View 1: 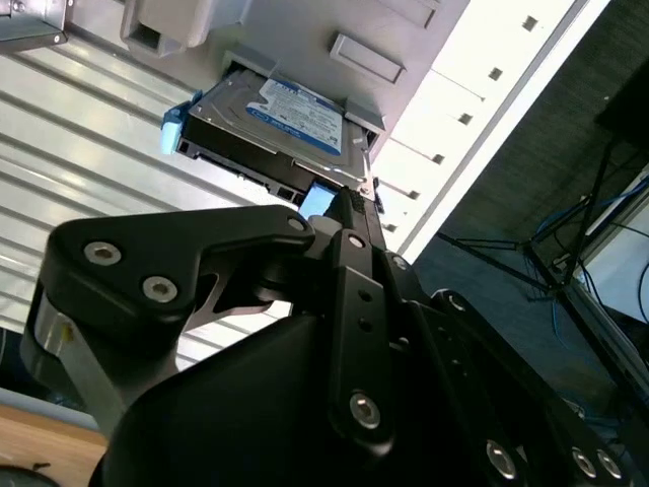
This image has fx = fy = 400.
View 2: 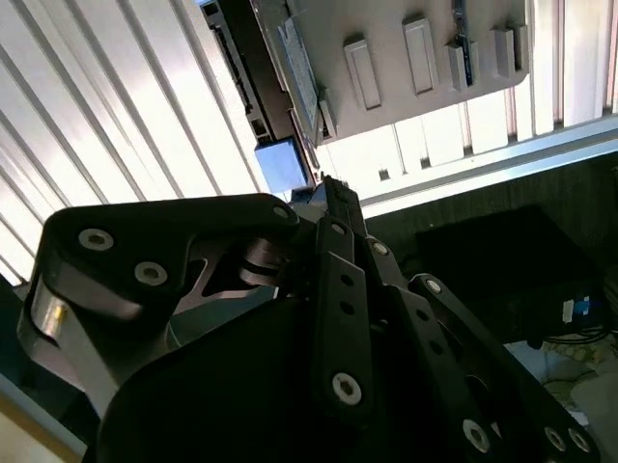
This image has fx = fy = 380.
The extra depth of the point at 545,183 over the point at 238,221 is 44.4 inches.
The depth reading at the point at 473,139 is 13.6 inches.
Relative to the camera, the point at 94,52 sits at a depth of 12.4 inches.
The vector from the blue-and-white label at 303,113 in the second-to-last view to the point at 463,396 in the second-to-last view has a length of 8.6 inches.
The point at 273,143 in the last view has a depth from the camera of 7.6 inches.
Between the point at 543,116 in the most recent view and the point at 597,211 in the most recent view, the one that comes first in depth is the point at 543,116 in the most recent view.
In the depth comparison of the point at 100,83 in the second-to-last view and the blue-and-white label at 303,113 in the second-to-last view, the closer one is the blue-and-white label at 303,113 in the second-to-last view.
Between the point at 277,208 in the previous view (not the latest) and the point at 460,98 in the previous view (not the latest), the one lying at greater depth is the point at 460,98 in the previous view (not the latest).
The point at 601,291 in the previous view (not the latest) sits 50.3 inches from the camera.
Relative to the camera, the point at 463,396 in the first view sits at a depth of 3.1 inches.
